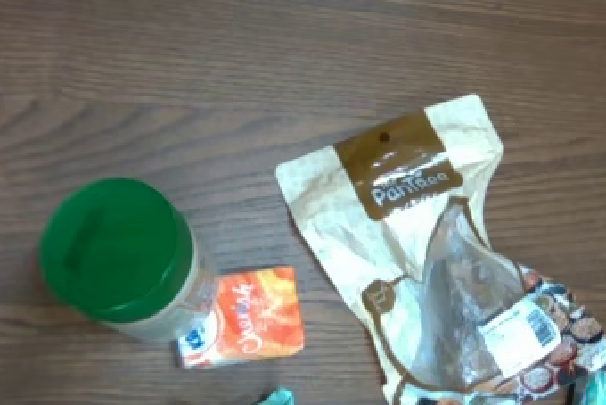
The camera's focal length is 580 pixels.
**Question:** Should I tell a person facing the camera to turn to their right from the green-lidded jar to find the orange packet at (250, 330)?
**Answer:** no

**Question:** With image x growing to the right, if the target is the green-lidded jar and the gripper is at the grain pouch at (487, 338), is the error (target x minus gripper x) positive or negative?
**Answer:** negative

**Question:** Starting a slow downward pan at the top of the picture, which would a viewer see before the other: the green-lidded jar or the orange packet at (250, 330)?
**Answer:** the green-lidded jar

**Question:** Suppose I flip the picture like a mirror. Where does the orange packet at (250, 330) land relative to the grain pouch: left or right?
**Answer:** right

